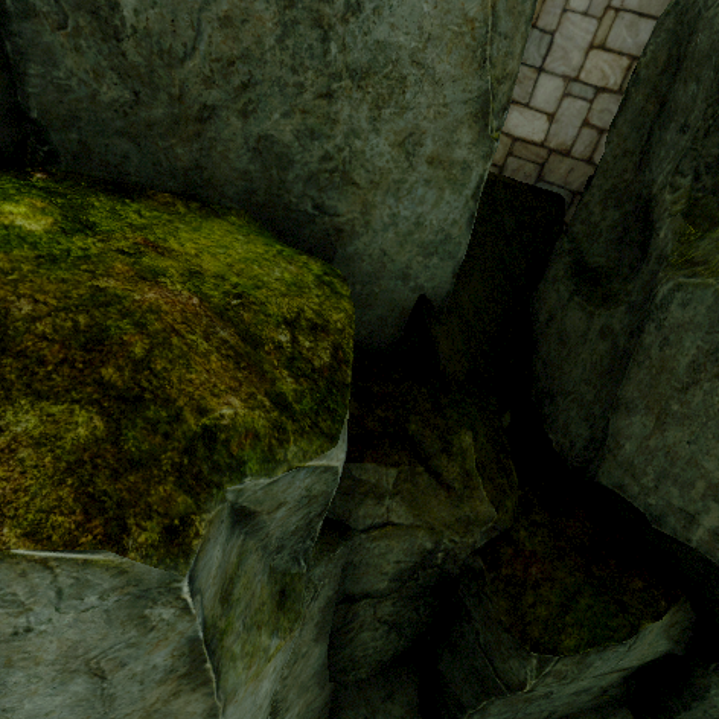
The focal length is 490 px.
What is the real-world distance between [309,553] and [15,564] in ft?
5.81

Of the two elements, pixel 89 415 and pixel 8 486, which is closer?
pixel 8 486

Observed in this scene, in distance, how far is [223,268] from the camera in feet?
8.15

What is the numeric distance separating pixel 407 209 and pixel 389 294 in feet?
2.08

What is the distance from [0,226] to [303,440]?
5.10 ft

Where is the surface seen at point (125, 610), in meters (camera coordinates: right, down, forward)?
(-0.71, 0.76, 1.60)

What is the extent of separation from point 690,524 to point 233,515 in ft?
8.29

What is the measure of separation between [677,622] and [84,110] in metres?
5.00

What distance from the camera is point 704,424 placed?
264 cm

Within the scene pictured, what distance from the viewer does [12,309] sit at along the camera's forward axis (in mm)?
1812

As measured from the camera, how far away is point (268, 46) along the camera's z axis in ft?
8.37

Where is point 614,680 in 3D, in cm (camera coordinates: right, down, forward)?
(218, 271, 418)

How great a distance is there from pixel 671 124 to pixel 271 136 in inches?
112

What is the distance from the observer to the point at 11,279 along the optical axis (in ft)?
6.20

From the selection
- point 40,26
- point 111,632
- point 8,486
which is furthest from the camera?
point 40,26

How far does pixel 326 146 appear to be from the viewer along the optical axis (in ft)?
9.29

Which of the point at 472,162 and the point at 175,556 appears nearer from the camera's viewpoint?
the point at 175,556

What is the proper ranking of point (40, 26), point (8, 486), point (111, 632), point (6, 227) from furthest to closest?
point (40, 26) → point (6, 227) → point (111, 632) → point (8, 486)

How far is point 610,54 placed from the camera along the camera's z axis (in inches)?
186

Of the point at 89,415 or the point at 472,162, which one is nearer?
the point at 89,415

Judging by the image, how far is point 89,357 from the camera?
5.93ft

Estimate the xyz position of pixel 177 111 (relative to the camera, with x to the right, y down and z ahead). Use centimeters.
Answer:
(-99, -137, 268)

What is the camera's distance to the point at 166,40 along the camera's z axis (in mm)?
2489
